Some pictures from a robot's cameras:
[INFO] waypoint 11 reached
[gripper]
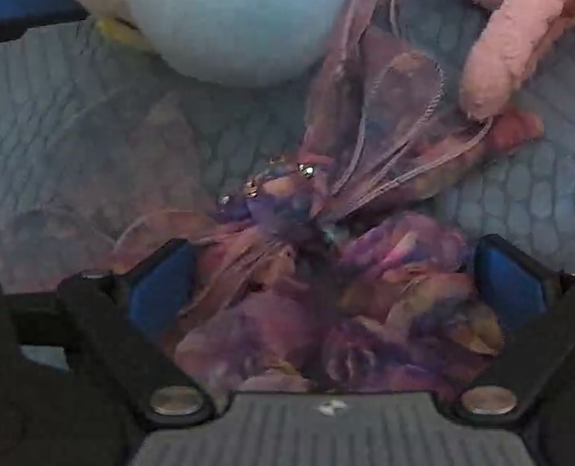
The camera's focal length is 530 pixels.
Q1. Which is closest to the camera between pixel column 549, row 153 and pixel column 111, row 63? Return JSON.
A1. {"result": "pixel column 549, row 153"}

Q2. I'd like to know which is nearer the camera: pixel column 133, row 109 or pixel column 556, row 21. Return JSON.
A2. {"result": "pixel column 556, row 21"}

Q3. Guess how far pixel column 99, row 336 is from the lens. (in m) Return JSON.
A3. {"result_m": 0.077}

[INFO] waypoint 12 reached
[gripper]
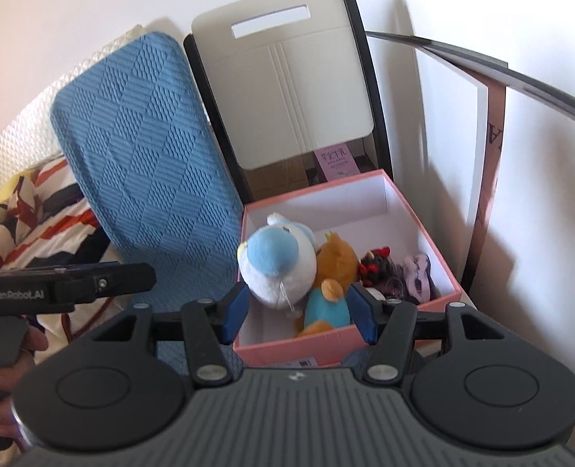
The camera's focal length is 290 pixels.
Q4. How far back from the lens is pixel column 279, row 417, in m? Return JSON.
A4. {"result_m": 0.045}

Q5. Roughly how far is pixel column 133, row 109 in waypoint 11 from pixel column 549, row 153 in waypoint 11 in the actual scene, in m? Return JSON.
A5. {"result_m": 0.163}

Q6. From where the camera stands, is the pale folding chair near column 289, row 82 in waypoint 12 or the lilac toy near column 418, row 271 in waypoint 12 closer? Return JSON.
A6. {"result": "lilac toy"}

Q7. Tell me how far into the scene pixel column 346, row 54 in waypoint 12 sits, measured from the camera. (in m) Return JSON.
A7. {"result_m": 0.455}

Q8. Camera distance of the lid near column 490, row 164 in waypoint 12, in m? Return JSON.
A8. {"result_m": 0.349}

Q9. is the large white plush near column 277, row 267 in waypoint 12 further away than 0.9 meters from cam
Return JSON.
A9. {"result": false}

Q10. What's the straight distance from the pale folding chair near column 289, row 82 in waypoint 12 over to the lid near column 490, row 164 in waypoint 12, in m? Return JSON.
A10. {"result_m": 0.374}

